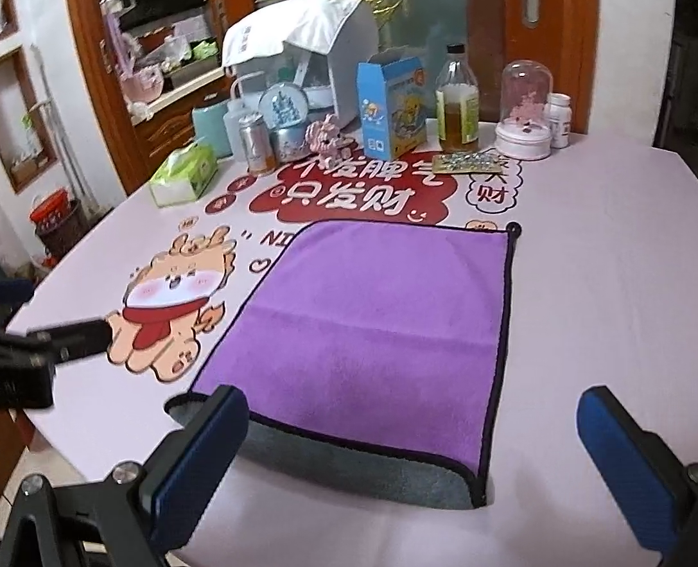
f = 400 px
**The spot at (456,557) or the spot at (290,441), which one's closer?**
spot at (456,557)

**Work out how far the spot at (196,442) is from the spot at (645,81). (in millimeters) Number only.**
892

**Need depth of the spot at (529,303) from the camera. (in millimeters) Number only.**
382

**Tell me the distance from the viewpoint to the spot at (442,383). (in millimeters) Number only.**
333

**From the viewpoint of this shot, is the spot at (645,81) under 1400 millimeters away?**
Yes.

